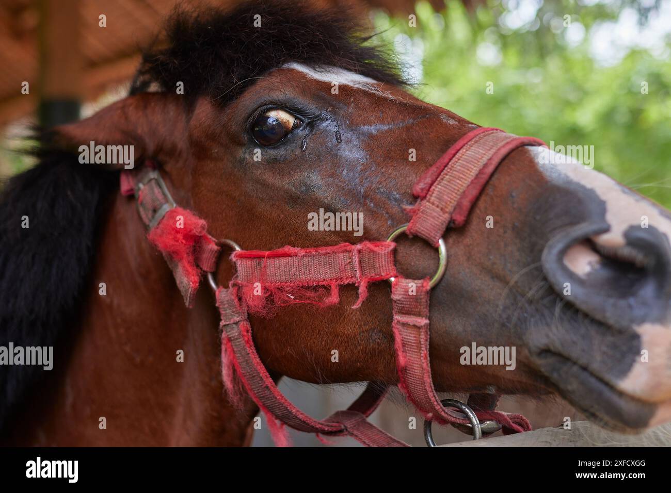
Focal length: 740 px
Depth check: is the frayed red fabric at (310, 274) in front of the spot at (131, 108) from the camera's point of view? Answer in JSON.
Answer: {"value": true}
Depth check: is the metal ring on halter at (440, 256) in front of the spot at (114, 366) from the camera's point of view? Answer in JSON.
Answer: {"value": true}
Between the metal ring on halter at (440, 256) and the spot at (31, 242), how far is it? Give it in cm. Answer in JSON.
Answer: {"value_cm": 40.6}
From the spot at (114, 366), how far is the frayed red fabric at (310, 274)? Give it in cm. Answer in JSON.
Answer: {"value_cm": 25.3}
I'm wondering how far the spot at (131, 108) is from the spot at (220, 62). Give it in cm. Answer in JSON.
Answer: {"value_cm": 10.9}
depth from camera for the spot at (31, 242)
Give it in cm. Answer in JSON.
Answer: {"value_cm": 73.7}
